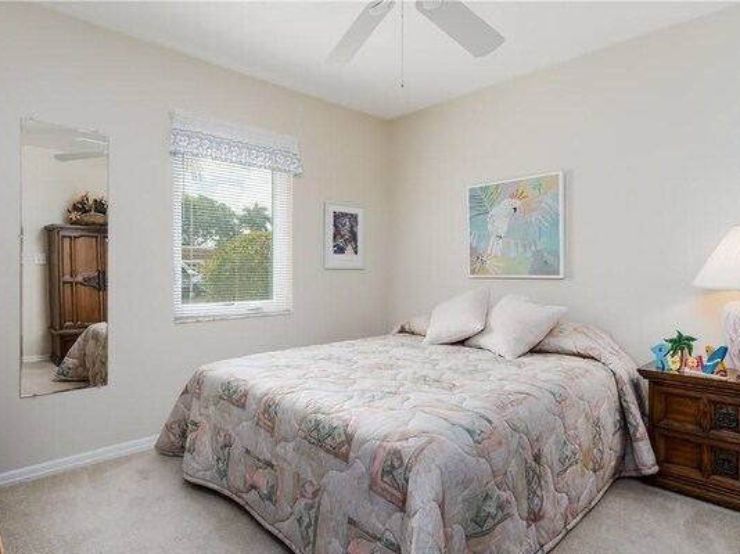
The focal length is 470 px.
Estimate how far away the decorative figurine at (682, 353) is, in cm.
249.8
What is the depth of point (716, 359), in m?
2.36
